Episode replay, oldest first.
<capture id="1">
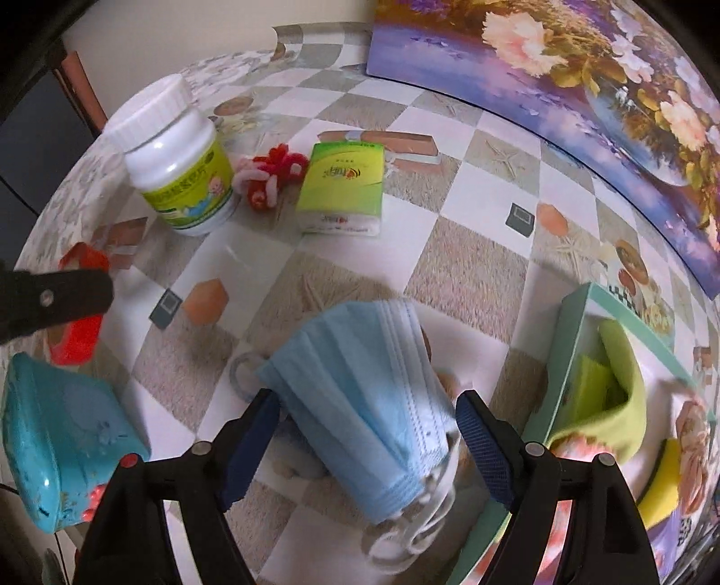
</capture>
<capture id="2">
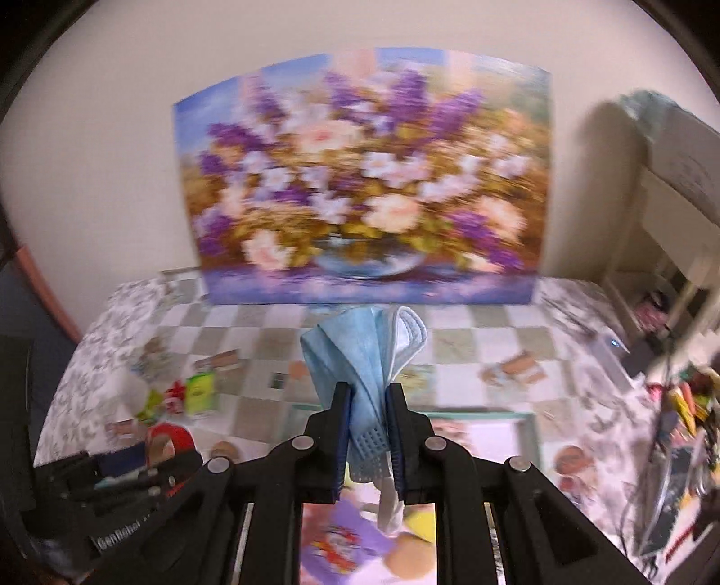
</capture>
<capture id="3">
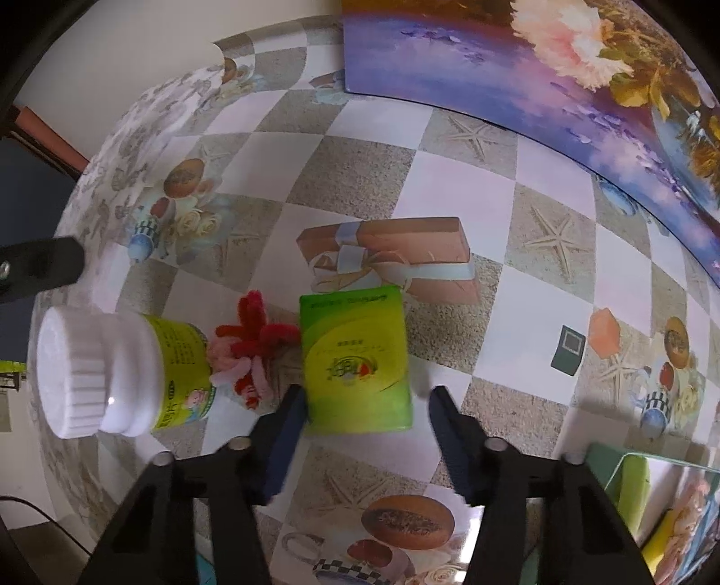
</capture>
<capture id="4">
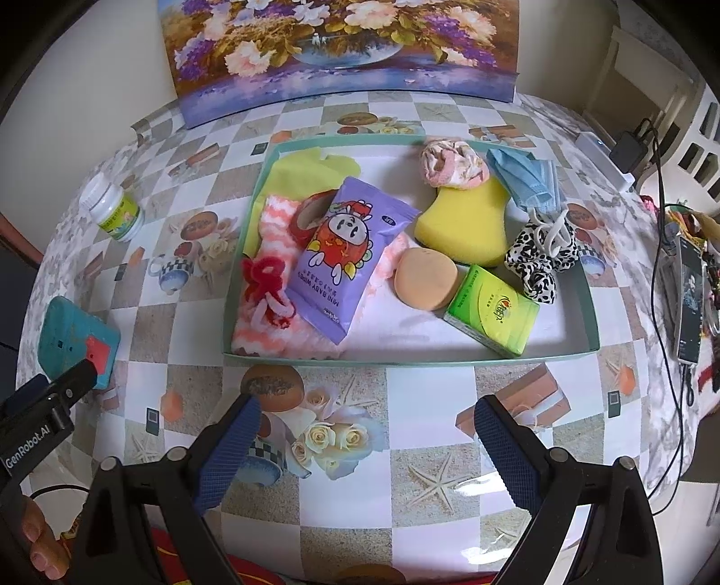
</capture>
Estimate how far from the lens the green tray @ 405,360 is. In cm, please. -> 19.9 cm
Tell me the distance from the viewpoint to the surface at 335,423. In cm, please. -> 18.8 cm
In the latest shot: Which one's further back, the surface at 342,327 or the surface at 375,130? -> The surface at 375,130
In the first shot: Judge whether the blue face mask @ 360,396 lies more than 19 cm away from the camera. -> No
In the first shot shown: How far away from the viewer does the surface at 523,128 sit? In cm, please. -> 20.4 cm
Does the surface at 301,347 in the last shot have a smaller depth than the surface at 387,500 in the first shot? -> No
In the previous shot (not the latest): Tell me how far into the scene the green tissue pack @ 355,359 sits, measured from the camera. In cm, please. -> 11.6 cm
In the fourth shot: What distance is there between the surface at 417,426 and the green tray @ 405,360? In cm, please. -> 4.9 cm
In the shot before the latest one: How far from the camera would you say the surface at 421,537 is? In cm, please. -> 11.9 cm
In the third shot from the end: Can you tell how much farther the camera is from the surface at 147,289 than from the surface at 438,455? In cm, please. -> 49.4 cm
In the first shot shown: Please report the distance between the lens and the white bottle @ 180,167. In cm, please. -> 10.4 cm
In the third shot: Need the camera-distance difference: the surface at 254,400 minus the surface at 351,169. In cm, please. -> -3.1 cm
